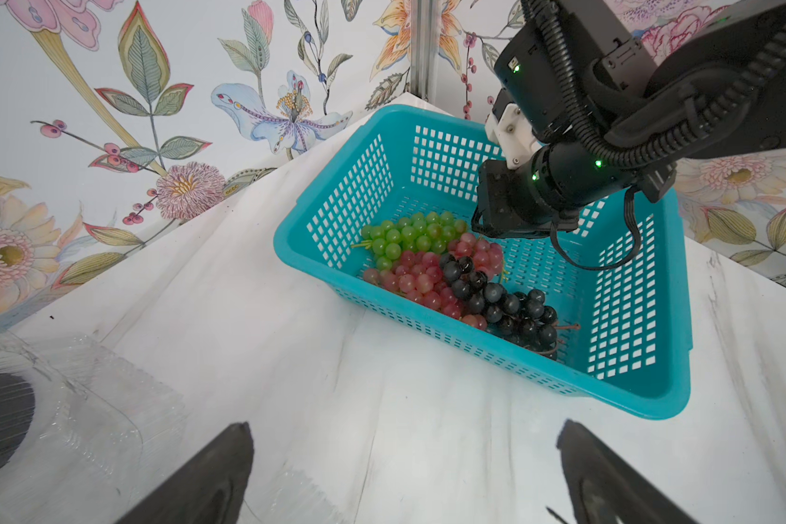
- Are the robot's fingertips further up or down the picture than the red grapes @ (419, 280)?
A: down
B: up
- A
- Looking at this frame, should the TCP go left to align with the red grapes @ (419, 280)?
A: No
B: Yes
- A
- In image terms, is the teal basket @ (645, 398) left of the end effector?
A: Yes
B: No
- B
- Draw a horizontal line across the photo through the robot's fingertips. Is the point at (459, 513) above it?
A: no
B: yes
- A
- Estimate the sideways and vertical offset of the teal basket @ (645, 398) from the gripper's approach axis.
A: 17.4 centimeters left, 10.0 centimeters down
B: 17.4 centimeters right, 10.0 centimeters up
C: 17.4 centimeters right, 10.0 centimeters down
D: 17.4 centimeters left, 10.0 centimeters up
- C
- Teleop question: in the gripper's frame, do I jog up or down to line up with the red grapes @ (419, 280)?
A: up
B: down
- B
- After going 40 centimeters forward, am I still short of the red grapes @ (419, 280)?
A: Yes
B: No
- B
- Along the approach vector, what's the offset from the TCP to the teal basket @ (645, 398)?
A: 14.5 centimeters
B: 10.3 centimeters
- B
